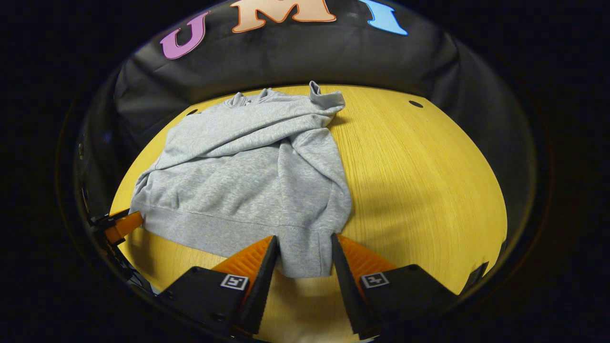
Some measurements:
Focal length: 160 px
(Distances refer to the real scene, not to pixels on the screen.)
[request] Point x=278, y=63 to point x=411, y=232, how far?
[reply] 24.6 in.
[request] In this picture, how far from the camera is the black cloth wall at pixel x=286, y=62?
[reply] 15.4 in.
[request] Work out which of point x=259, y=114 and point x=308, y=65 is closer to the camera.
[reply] Point x=259, y=114.
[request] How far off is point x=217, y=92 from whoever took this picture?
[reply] 18.9 in.
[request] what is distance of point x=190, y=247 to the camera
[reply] 5.2 in.
